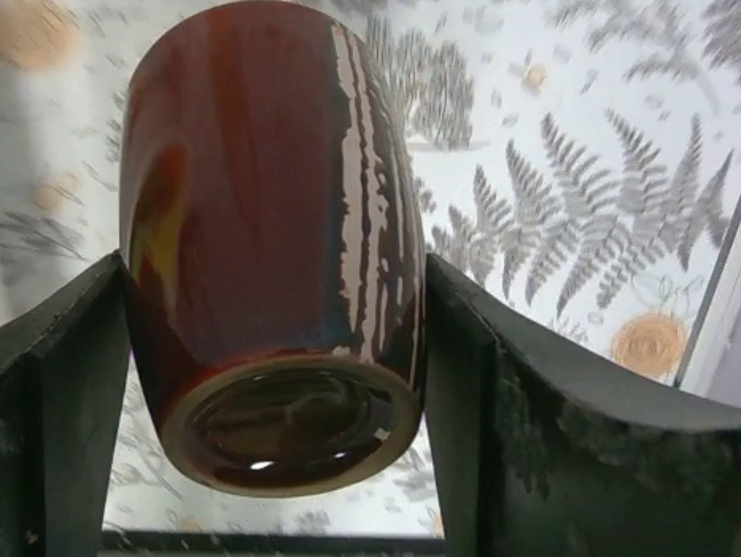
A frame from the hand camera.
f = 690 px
Query: For the mug at pixel (272,242), is its width over 3 cm?
(1) Yes
(2) No
Result: (1) Yes
Query: From end to end, how long is the mug at pixel (272,242)?
(1) 5.2 cm
(2) 2.8 cm
(3) 1.5 cm
(4) 9.4 cm
Result: (4) 9.4 cm
